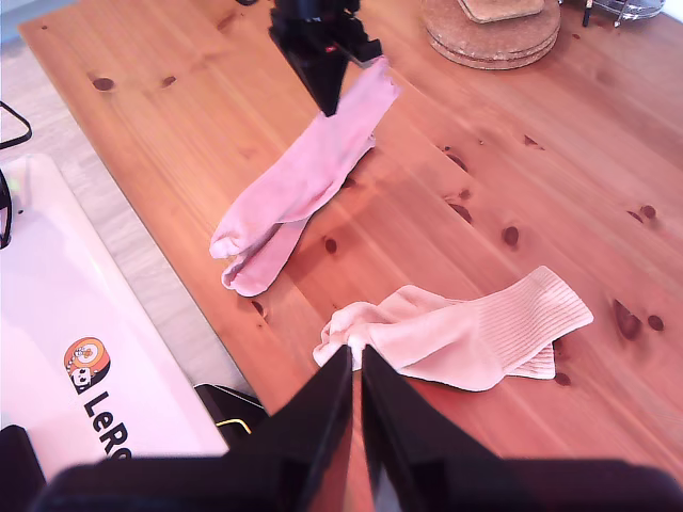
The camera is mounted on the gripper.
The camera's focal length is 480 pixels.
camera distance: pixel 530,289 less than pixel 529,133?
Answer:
yes
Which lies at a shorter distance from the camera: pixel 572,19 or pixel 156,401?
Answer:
pixel 156,401
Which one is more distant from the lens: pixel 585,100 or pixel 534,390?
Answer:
pixel 585,100
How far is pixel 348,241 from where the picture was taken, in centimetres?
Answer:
49.5 cm
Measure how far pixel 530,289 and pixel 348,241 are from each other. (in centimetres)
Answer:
18.1 cm
